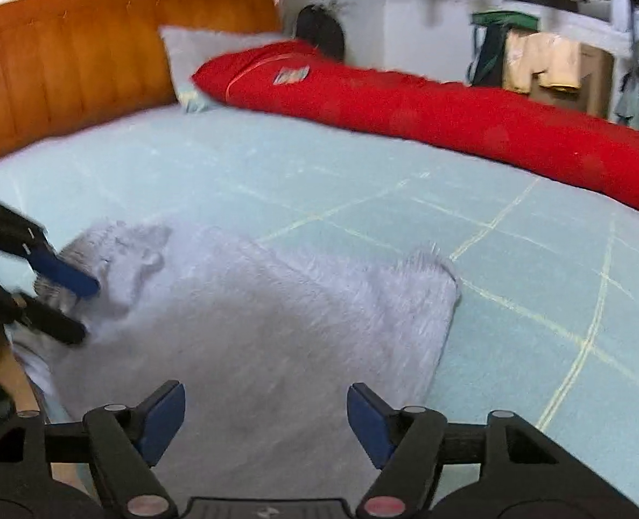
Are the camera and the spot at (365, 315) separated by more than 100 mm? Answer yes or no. Yes.
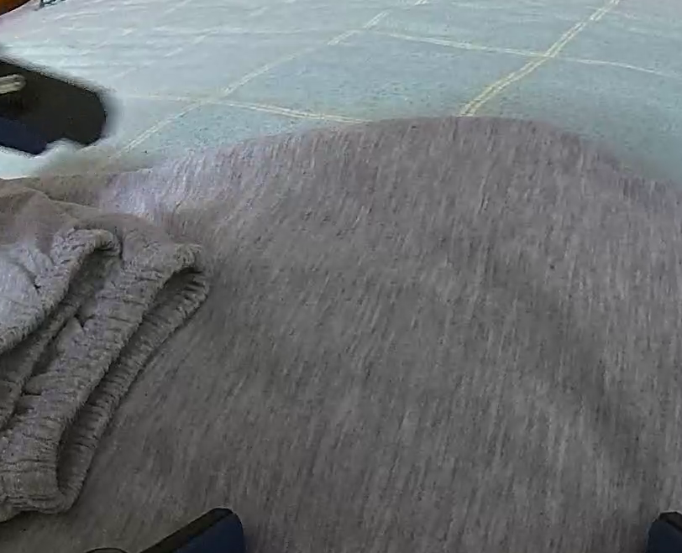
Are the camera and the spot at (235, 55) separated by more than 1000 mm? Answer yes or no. No.
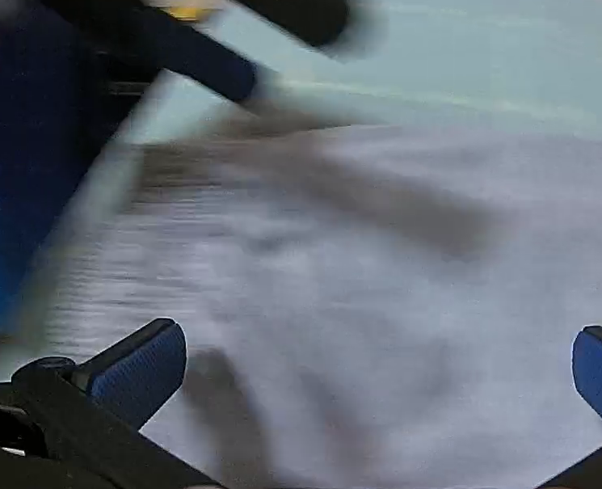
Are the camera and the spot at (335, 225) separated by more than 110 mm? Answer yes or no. Yes.
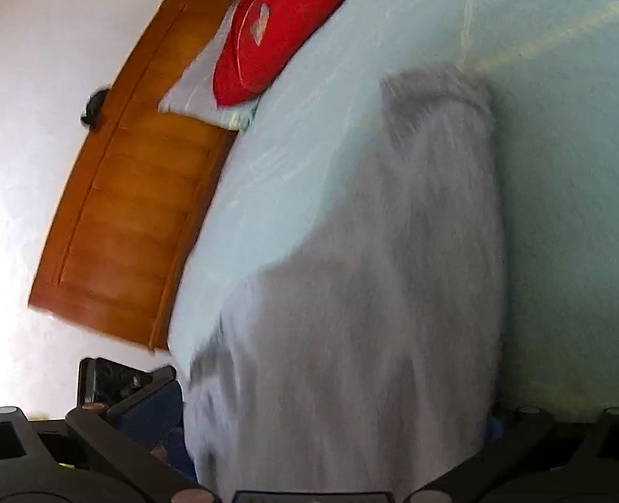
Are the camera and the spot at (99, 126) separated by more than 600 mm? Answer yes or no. Yes.
